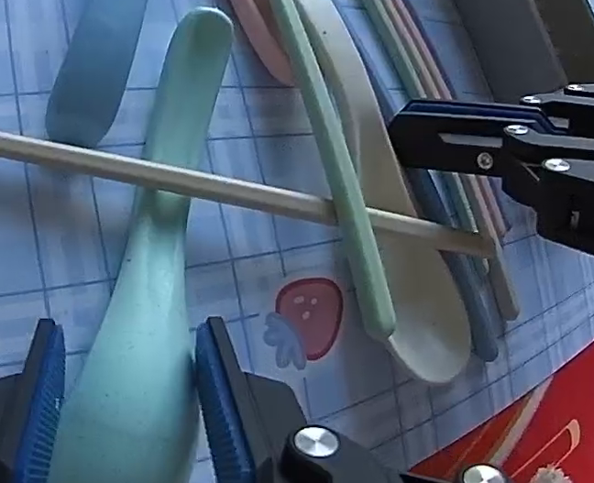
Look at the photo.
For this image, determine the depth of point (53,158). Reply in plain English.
The distance between the camera and point (53,158) comes out to 0.120m.
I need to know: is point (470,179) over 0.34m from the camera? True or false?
false
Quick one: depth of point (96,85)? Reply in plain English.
The depth of point (96,85) is 0.125m.
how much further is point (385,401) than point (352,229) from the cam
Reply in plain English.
The range offset of point (385,401) beyond point (352,229) is 0.028m.
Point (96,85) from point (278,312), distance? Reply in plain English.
Going straight from point (96,85) to point (278,312) covers 0.079m.
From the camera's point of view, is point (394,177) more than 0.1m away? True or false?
true
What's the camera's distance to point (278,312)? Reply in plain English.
Point (278,312) appears at a camera distance of 0.159m.
